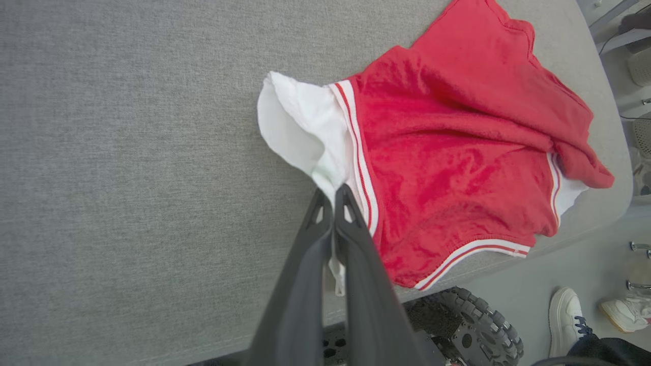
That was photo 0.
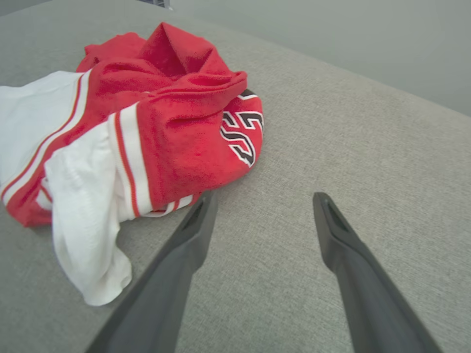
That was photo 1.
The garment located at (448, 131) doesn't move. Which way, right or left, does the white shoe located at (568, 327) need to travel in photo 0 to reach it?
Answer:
left
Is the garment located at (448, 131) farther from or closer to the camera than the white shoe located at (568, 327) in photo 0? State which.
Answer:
closer
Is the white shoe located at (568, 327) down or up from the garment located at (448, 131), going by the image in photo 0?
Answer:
down
